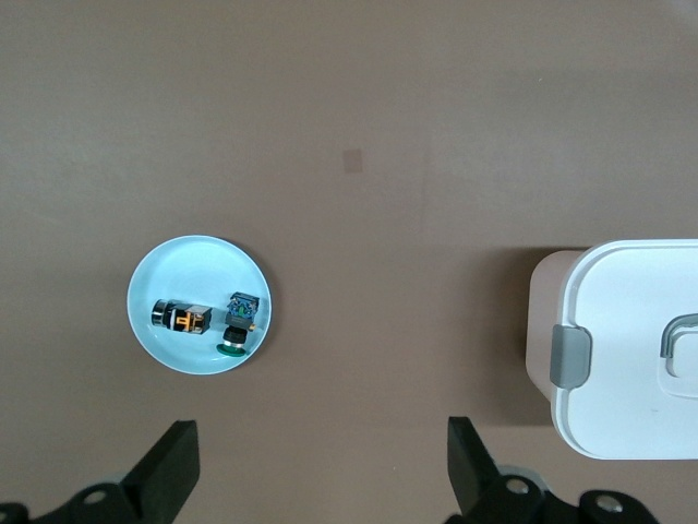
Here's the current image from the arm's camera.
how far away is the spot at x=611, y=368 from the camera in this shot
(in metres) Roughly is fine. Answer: 0.43 m
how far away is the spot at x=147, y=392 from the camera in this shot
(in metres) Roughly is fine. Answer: 0.58 m
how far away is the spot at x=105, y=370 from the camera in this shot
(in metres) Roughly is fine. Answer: 0.57 m
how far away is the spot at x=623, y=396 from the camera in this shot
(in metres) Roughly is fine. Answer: 0.43 m
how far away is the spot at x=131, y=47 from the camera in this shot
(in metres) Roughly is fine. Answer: 0.52 m
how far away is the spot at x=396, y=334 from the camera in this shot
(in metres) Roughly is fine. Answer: 0.58 m
